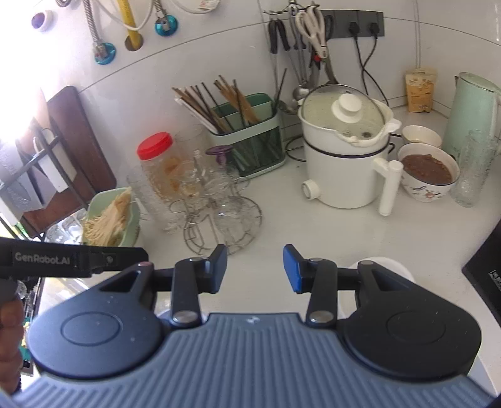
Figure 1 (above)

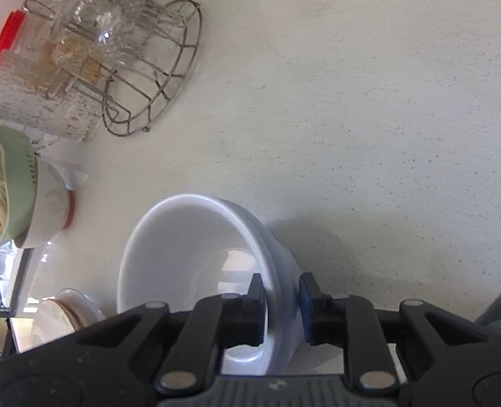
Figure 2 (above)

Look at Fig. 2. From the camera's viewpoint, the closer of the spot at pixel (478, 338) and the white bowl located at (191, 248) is the spot at pixel (478, 338).
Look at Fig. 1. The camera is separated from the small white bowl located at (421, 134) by 0.48 m.
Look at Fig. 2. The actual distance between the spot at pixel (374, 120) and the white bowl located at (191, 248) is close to 0.13 m.
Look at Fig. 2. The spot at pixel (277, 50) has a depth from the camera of 0.24 m.
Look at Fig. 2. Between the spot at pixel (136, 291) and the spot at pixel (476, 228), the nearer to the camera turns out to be the spot at pixel (476, 228).
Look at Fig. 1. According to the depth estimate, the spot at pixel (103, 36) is 0.35 m from the camera.
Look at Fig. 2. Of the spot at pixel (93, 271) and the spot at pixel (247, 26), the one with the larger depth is the spot at pixel (93, 271).
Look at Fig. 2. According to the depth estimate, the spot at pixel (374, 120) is 0.18 m from the camera.
